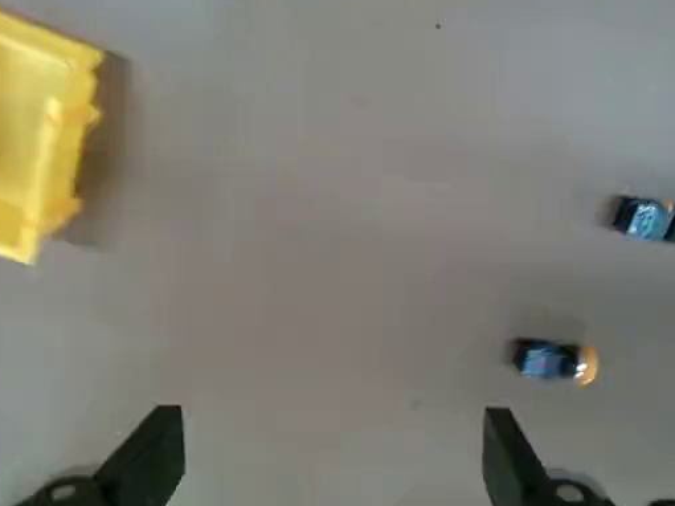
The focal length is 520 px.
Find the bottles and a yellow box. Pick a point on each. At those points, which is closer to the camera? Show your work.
Bottles: pixel (555, 359), depth ≈ 54.0 cm
Yellow box: pixel (11, 142), depth ≈ 45.5 cm
Comparison: 45.5 < 54.0
Closer to the camera: yellow box
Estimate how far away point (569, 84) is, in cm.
46.6
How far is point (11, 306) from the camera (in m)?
0.516
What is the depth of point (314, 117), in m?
0.466
